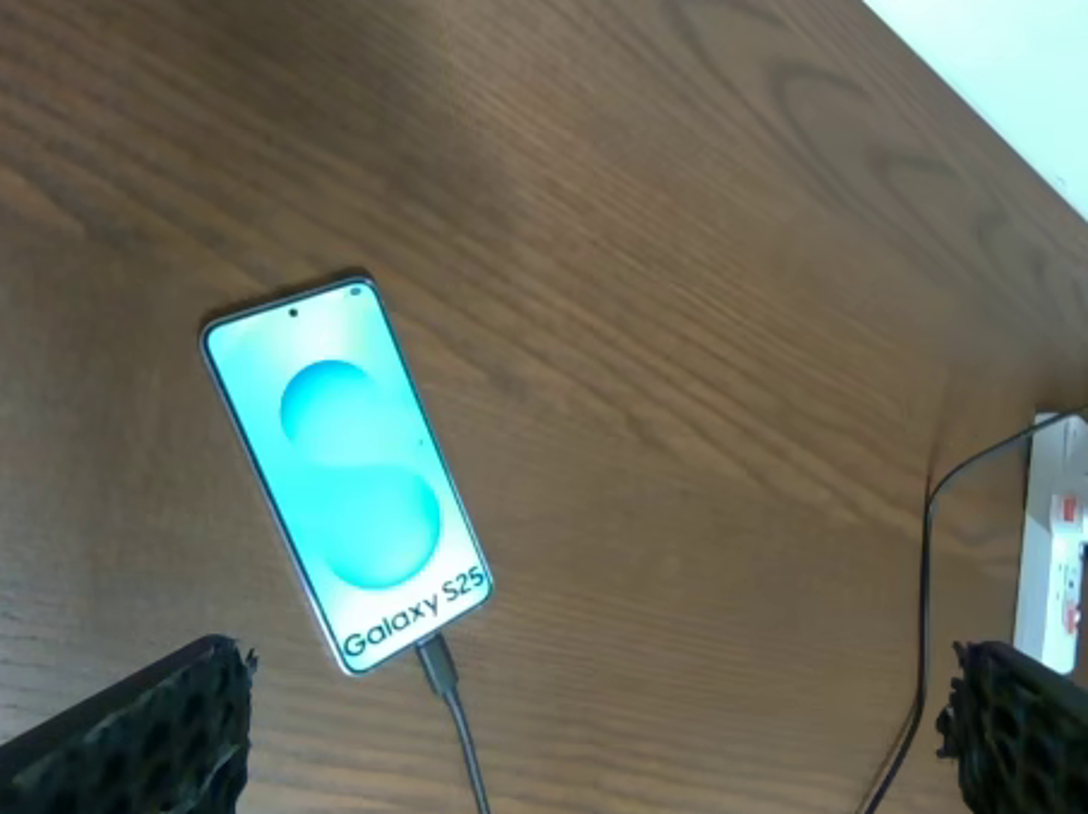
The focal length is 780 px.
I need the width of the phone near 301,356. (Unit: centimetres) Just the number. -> 6.8
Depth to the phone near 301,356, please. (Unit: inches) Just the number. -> 11.6
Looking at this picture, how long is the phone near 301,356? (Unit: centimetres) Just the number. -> 14.4
